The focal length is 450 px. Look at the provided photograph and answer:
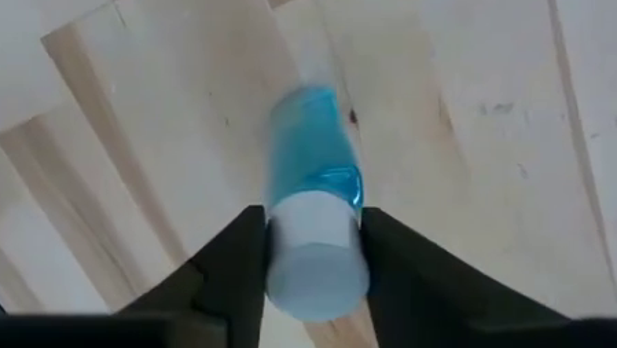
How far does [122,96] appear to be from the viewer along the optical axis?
168 mm

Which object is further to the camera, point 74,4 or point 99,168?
point 99,168

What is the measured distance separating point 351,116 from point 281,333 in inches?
4.40

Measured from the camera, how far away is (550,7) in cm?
15.4

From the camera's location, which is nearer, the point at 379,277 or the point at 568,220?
the point at 379,277

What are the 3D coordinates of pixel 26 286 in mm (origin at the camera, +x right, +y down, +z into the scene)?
(-137, 55, 208)

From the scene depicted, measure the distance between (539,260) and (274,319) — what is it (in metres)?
0.12

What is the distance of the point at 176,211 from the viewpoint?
0.19m

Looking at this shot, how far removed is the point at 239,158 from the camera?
0.18 metres

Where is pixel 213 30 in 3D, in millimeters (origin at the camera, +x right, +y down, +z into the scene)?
(-35, -52, 157)

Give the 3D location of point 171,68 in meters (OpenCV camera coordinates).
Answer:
(-0.052, -0.040, 0.163)

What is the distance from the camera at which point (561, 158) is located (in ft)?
0.58

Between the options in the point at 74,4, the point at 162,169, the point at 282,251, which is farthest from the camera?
the point at 162,169

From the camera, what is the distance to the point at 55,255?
20.0cm

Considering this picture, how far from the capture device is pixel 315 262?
88mm

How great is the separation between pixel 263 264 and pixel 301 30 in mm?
98

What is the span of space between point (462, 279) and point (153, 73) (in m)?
0.14

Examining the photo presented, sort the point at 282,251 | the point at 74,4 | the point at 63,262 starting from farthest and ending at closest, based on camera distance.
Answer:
the point at 63,262 → the point at 74,4 → the point at 282,251

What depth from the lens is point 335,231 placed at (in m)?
0.09

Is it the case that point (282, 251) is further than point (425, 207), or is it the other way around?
point (425, 207)

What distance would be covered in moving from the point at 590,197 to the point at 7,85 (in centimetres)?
23.4

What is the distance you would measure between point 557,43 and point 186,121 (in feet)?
0.45

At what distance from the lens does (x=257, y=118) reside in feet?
0.56
